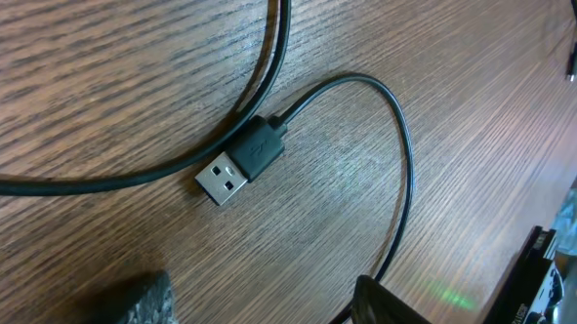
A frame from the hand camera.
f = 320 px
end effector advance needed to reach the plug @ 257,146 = 1.0in
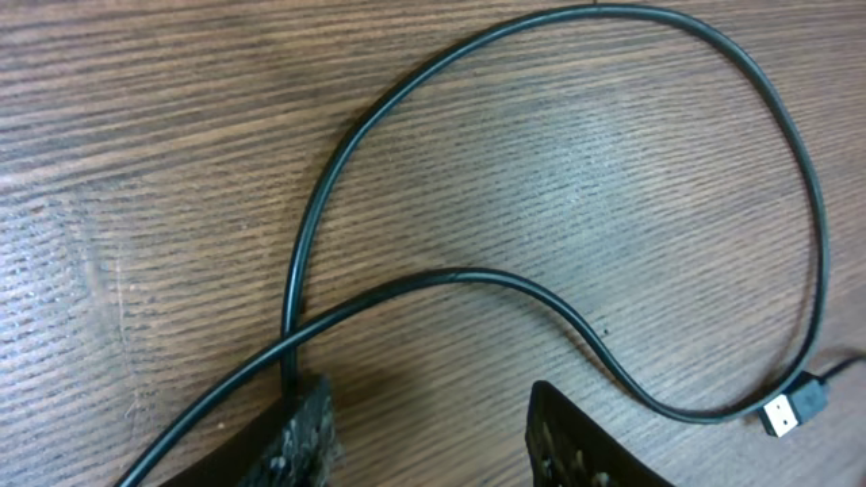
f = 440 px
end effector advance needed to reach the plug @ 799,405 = 2.1in
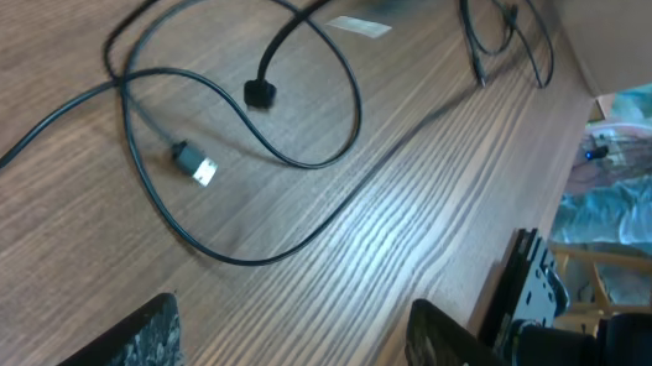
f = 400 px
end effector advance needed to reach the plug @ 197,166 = 5.8in
